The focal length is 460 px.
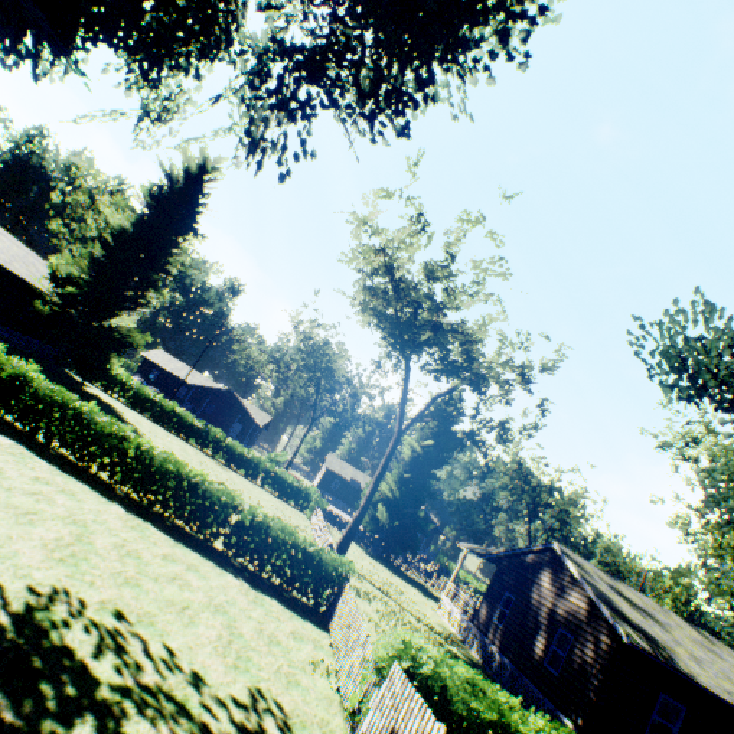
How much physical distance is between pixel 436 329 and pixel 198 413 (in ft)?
149

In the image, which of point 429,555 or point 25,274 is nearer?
point 25,274

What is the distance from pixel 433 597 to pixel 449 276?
983 inches

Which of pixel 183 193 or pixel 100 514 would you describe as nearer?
pixel 100 514

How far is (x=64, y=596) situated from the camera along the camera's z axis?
7.69 metres

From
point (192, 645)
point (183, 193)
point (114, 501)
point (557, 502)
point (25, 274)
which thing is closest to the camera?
point (192, 645)

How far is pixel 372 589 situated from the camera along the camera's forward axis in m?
24.7

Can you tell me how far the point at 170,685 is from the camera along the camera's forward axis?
7160mm

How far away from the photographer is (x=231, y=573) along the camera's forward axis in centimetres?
1386

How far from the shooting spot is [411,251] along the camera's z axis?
92.9 feet

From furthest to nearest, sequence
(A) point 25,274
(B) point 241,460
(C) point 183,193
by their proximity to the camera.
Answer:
1. (B) point 241,460
2. (C) point 183,193
3. (A) point 25,274

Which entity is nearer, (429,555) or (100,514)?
(100,514)

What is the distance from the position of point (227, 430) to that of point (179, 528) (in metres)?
55.8

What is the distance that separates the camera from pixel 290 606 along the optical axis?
46.5 feet

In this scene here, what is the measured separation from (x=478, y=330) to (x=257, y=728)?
22.6 meters

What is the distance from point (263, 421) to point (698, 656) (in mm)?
59801

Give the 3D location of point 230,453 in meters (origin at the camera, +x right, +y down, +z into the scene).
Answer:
(-11.96, 7.53, 39.44)

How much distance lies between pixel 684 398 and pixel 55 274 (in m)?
35.4

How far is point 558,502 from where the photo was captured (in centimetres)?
6478

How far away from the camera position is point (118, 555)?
10.4 metres

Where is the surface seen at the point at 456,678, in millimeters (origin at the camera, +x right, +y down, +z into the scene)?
(1680, 5932, 8847)

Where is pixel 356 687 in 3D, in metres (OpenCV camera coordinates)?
(-0.23, 6.67, 9.57)

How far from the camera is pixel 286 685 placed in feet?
30.7
